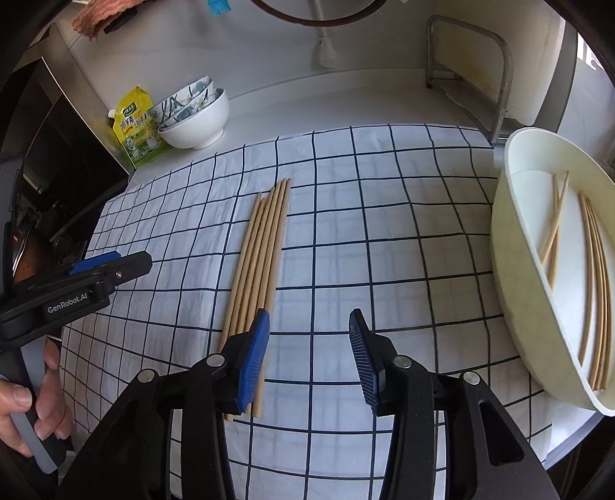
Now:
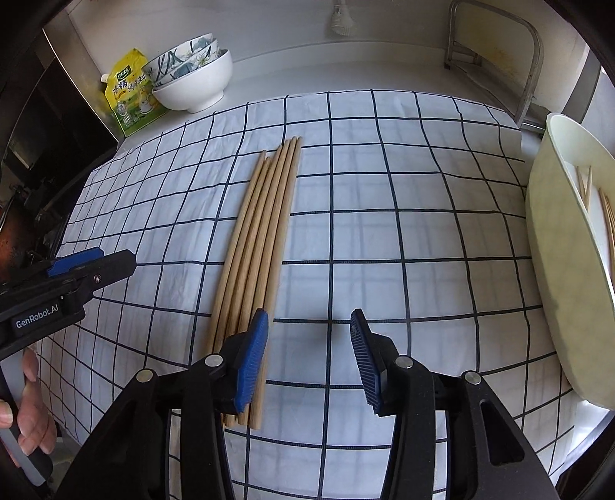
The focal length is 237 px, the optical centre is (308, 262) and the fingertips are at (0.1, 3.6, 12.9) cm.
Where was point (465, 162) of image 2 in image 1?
[434, 189]
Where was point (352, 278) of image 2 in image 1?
[330, 299]
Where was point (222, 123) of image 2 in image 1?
[223, 164]
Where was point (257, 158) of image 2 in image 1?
[254, 198]
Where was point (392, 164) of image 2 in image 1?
[366, 199]
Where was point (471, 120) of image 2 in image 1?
[443, 146]
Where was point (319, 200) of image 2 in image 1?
[304, 236]
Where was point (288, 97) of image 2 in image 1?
[278, 139]
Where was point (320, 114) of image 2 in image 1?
[306, 155]
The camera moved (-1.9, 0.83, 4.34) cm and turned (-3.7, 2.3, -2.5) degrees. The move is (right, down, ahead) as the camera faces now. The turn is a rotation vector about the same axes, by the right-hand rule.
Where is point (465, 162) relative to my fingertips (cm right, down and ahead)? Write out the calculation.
Match in image 1: (434, 189)
Lens distortion: too large to triangulate
Depth ≈ 17.0 cm
Right of the camera ≈ 14.6 cm
Down from the camera ≈ -9.3 cm
From the fingertips = (right, down, depth) - fingertips = (14.6, -9.3, 17.0) - (0.1, 3.6, 12.9) = (14.5, -12.9, 4.1) cm
Would closing now pinch that exact spot? no
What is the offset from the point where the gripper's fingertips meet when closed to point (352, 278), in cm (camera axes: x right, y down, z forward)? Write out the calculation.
Match in image 1: (330, 299)
Lens distortion: small
Without the rotation = (330, 299) rotated by (3.7, -2.3, 2.5) degrees = (319, 284)
Shift in x = 319 - 352 = -33 px
Pixels from centre = 319 - 308 = 11 px
Depth = (focal length × move right - pixels from centre × move ahead) / shift = (237 × (-1.9) - 11 × 4.34) / (-33) = (-450.3 - 47.74) / (-33) = -498.04 / (-33) = 15.1 cm
Right of the camera = (x - centre x) × depth / focal length = (352 - 308) × 15.1 / 237 = 2.8 cm
Down from the camera = (y - centre y) × depth / focal length = (278 - 262) × 15.1 / 237 = 1.0 cm
From the fingertips = (right, down, depth) - fingertips = (2.8, 1.0, 15.1) - (0.1, 3.6, 12.9) = (2.7, -2.6, 2.2) cm
Would closing now pinch that exact spot? no
